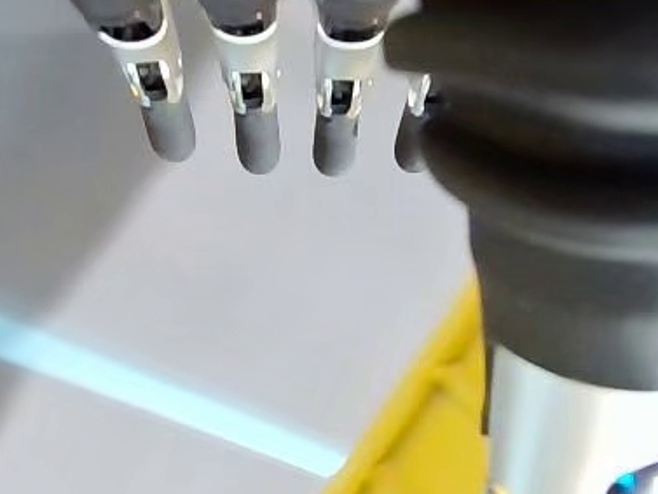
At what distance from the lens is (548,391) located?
0.169m

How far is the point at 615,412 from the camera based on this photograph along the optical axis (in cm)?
16.0

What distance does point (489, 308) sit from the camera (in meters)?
0.169

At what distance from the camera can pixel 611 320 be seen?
0.142 meters

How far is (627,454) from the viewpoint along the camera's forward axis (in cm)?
20.4
